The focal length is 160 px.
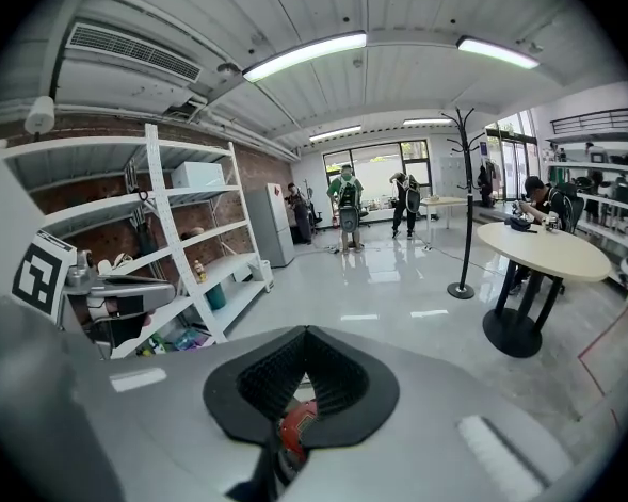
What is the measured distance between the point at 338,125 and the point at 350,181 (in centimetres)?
210.0

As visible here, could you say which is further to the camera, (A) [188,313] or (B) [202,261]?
(B) [202,261]

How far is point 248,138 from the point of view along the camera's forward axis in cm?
239.7

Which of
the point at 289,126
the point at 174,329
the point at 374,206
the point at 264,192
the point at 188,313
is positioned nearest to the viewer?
the point at 174,329

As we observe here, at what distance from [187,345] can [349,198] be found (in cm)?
270.6

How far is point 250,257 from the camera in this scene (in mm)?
1742

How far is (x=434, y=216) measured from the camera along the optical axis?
4.188 m

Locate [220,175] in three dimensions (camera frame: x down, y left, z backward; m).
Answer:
(-0.774, 0.939, -1.407)

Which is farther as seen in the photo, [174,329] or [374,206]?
[374,206]

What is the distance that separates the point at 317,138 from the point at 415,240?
2.948 m

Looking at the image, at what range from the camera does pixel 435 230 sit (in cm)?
314.8

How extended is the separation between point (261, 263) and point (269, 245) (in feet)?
2.653

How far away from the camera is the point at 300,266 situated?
267.1 cm

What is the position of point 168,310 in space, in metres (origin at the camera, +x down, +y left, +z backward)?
(0.409, 1.008, -0.842)

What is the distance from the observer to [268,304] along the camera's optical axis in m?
1.760

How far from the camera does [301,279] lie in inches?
87.20

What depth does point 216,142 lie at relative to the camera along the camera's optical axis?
2024mm

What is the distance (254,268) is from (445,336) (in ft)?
6.783

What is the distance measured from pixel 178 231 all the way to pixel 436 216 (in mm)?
5849

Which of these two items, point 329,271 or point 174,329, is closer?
point 174,329

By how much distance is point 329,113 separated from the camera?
2660mm

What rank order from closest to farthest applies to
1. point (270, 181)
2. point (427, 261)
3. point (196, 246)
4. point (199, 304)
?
point (199, 304) → point (196, 246) → point (427, 261) → point (270, 181)

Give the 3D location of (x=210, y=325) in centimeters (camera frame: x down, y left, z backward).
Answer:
(60.0, 83.5, -108.7)
